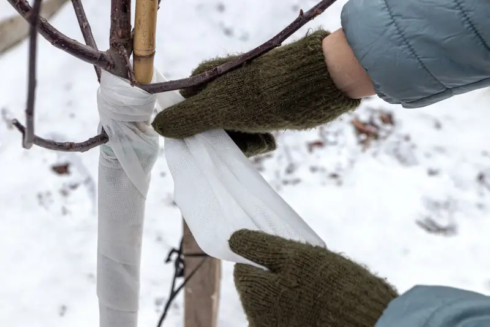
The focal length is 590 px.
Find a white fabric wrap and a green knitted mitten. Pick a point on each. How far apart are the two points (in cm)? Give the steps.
White fabric wrap: pixel (224, 192), depth ≈ 61.1 cm
Green knitted mitten: pixel (263, 94), depth ≈ 58.1 cm
Gap in the image plane ≈ 10.4 cm
Depth gap = 61.1 - 58.1 = 3.0 cm
Distance = √(gap in the image plane² + depth gap²) = √(10.4² + 3.0²) = 10.8 cm
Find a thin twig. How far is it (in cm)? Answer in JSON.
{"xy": [65, 145], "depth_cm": 56.3}
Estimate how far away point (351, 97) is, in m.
0.59
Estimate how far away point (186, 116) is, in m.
0.60
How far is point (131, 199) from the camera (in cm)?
65.4
